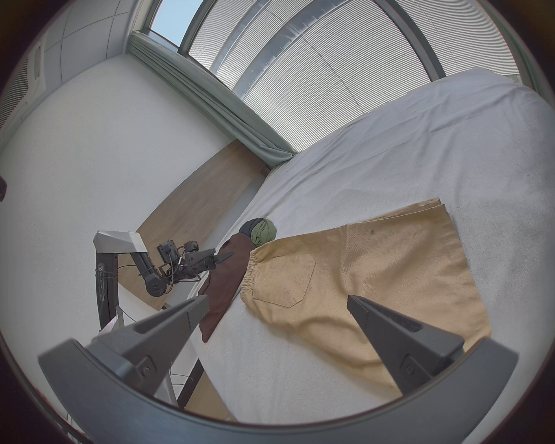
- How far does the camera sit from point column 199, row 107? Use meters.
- 1.111 m
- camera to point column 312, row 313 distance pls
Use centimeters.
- 20.6 cm
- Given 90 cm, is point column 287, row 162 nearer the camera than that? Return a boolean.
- False
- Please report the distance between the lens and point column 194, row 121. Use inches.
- 43.2 in
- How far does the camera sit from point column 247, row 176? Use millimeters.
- 1309 mm
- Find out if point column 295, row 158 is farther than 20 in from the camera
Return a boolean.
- True
